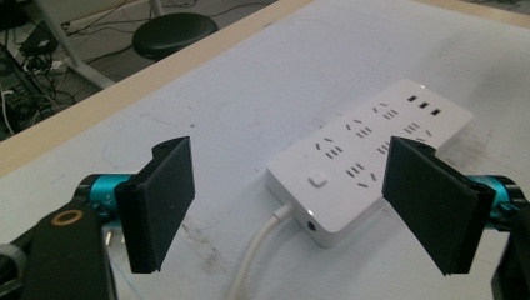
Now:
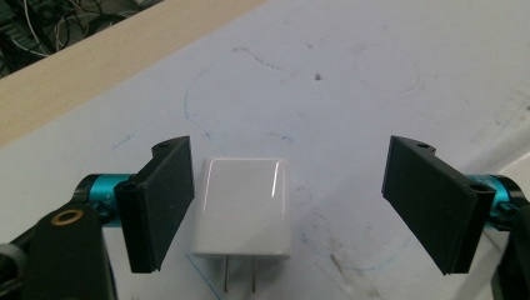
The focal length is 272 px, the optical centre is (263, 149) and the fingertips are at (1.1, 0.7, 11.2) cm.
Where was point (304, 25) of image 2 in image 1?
[189, 95]
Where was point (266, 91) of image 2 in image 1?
[157, 138]
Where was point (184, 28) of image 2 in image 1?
[111, 106]
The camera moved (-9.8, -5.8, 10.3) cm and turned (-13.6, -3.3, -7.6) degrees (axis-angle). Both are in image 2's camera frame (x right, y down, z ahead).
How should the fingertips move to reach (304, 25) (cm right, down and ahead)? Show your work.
In image 1: (189, 95)
Lens distortion: small
With the camera's turn undone = (189, 95) rotated by (13.6, 3.3, 7.6) degrees = (213, 15)
Disparity in x = 213 - 304 = -91 px
Pixels from centre = 213 - 263 = -50 px
Depth = (focal length · move right - pixels from centre · move ahead) / disparity = (272 · (-9.8) - (-50) · 10.3) / (-91) = (-2665.6 - (-515)) / (-91) = -2150.6 / (-91) = 23.6 cm
Right of the camera = (x - centre x) · depth / focal length = (304 - 263) · 23.6 / 272 = 3.6 cm
Down from the camera = (y - centre y) · depth / focal length = (25 - 149) · 23.6 / 272 = -10.8 cm
From the fingertips = (right, down, depth) - fingertips = (3.6, -10.8, 23.6) - (1.1, 0.7, 11.2) = (2.5, -11.5, 12.4) cm
Between the fingers? no
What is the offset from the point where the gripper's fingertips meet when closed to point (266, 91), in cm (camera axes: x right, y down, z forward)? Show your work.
In image 1: (157, 138)
Lens distortion: small
With the camera's turn undone = (157, 138) rotated by (13.6, 3.3, 7.6) degrees = (177, 59)
Disparity in x = 177 - 266 = -89 px
Pixels from centre = 177 - 263 = -86 px
Depth = (focal length · move right - pixels from centre · move ahead) / disparity = (272 · (-9.8) - (-86) · 10.3) / (-89) = (-2665.6 - (-885.8)) / (-89) = -1779.8 / (-89) = 20.0 cm
Right of the camera = (x - centre x) · depth / focal length = (266 - 263) · 20.0 / 272 = 0.2 cm
Down from the camera = (y - centre y) · depth / focal length = (91 - 149) · 20.0 / 272 = -4.3 cm
From the fingertips = (right, down, depth) - fingertips = (0.2, -4.3, 20.0) - (1.1, 0.7, 11.2) = (-0.9, -5.0, 8.8) cm
Between the fingers? no
